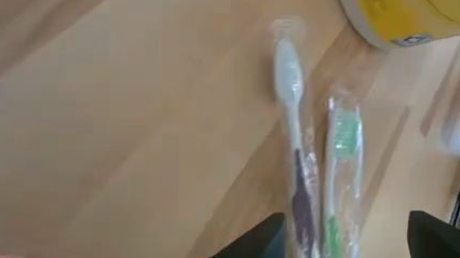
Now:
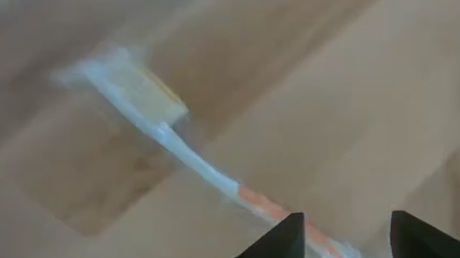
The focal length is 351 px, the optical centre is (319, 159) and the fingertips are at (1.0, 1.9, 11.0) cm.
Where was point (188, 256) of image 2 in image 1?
out of view
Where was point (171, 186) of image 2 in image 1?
out of view
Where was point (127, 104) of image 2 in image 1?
out of view
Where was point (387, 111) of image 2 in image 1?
[164, 114]
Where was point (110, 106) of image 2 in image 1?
out of view
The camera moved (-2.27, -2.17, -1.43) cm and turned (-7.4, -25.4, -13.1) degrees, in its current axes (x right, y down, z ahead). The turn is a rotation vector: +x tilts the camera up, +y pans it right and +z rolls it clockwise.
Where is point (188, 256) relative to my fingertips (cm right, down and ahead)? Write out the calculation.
Match in image 1: out of view, so can't triangulate
Estimated depth ≈ 15.5 cm
Right of the camera = (x - centre x) · depth / focal length = (188 - 319) · 15.5 / 351 = -5.8 cm
Down from the camera = (y - centre y) · depth / focal length = (256 - 159) · 15.5 / 351 = 4.3 cm
Offset = (right, down, depth) - fingertips = (-5.8, 4.3, 15.5) - (1.0, 1.9, 11.0) = (-6.8, 2.4, 4.5) cm
Between the fingers? no
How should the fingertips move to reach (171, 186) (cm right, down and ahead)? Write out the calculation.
Match in image 1: out of view, so can't triangulate
Estimated depth ≈ 14.4 cm
Right of the camera = (x - centre x) · depth / focal length = (171 - 319) · 14.4 / 351 = -6.1 cm
Down from the camera = (y - centre y) · depth / focal length = (186 - 159) · 14.4 / 351 = 1.1 cm
Offset = (right, down, depth) - fingertips = (-6.1, 1.1, 14.4) - (1.0, 1.9, 11.0) = (-7.1, -0.8, 3.4) cm
Between the fingers? no
